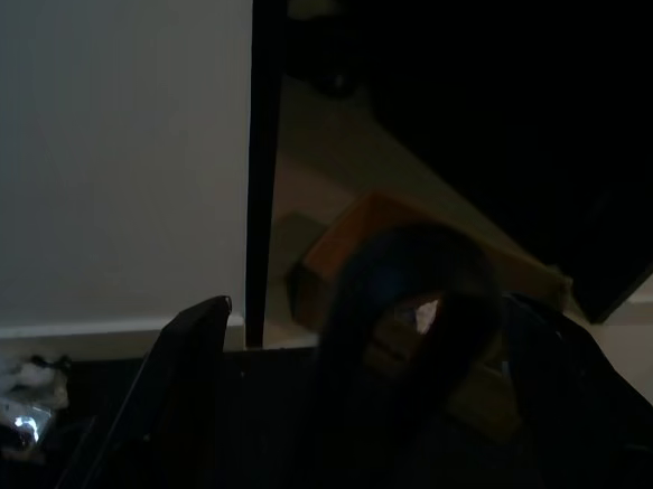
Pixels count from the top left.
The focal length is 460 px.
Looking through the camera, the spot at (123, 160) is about 54.2 centimetres away.
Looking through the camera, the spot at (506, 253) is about 89.6 centimetres away.
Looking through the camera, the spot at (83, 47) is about 44.4 centimetres away.
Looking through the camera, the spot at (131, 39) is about 44.7 centimetres away.
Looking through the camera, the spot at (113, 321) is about 75.2 centimetres away.
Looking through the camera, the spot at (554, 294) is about 86.8 centimetres away.
